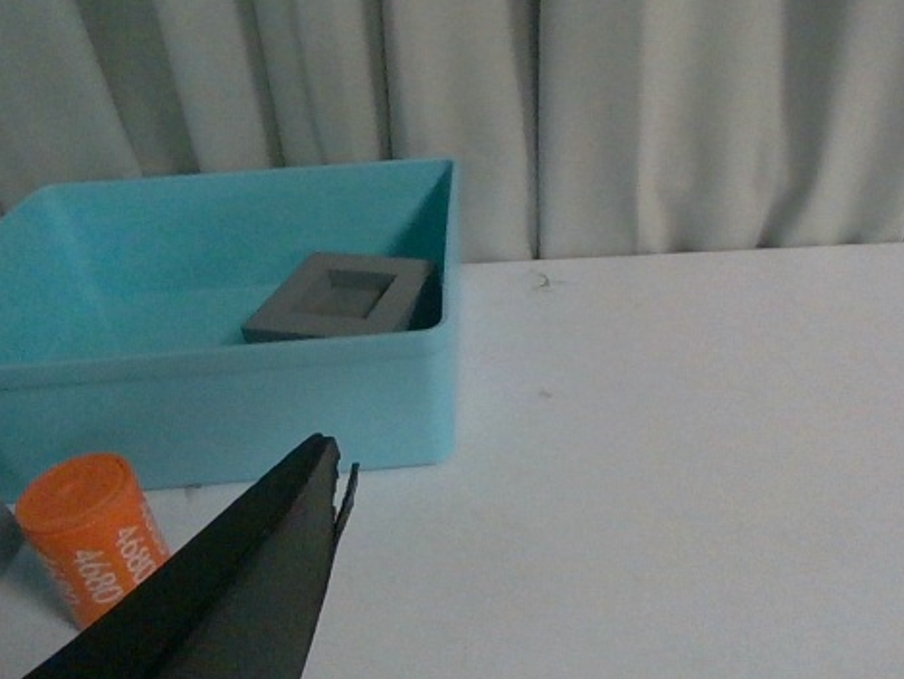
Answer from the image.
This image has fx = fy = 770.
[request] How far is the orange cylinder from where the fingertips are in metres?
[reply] 0.315 meters
